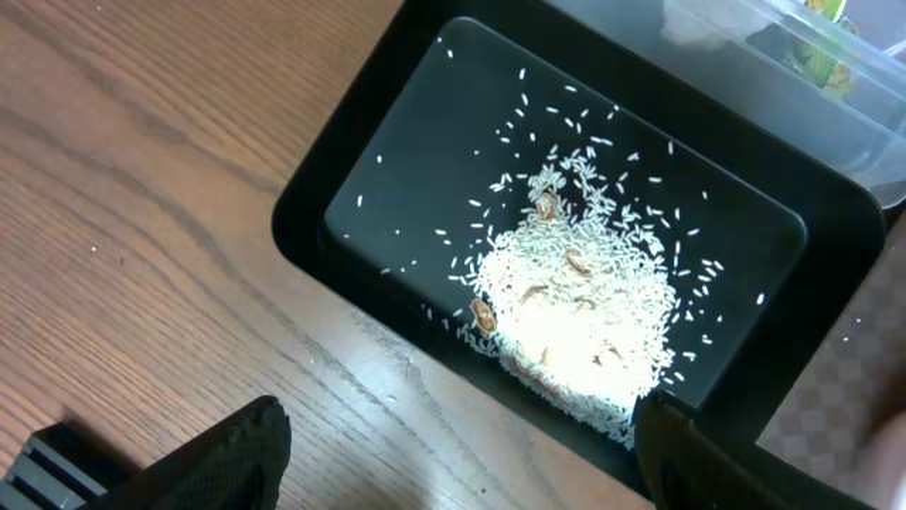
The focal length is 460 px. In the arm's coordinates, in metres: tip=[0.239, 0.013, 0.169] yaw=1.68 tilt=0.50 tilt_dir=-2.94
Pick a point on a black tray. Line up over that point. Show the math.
Black tray: at (797, 221)
Spot straight below the gripper: (468, 324)
Error right in the image ≈ 0.189 m
Error up in the image ≈ 0.062 m
Image right, in the arm's axes = (cos(yaw), sin(yaw)) = (cos(1.68), sin(1.68)) = (-0.109, 0.994)
Image up, in the arm's axes = (-sin(yaw), cos(yaw)) = (-0.994, -0.109)
Move = error right × image right + error up × image up = 0.189 × (-0.109, 0.994) + 0.062 × (-0.994, -0.109) = (-0.082, 0.181) m
Target = tip + move = (0.239, 0.013) + (-0.082, 0.181) = (0.157, 0.194) m
Distance to move = √((-0.082)² + 0.181²) = 0.199 m
Lined up before the move (within 0.02 m)? 0.199 ≥ 0.02, so no
